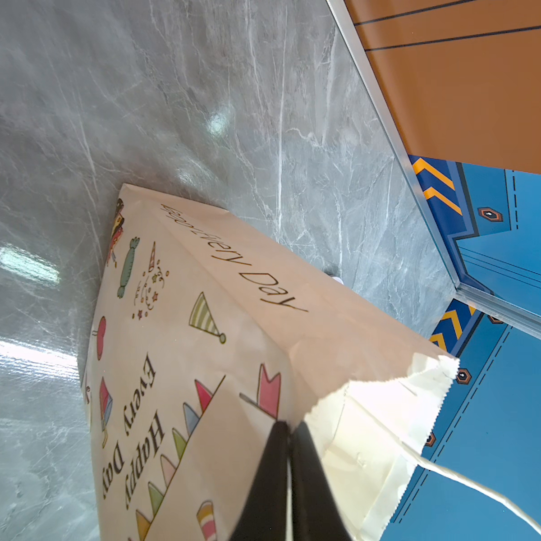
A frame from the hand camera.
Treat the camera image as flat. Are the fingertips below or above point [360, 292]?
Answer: Below.
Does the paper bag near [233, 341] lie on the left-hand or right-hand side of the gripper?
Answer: Left.
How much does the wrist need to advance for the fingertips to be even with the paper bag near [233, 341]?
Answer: ~2.6 cm.
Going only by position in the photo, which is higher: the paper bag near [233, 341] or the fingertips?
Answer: The paper bag near [233, 341].
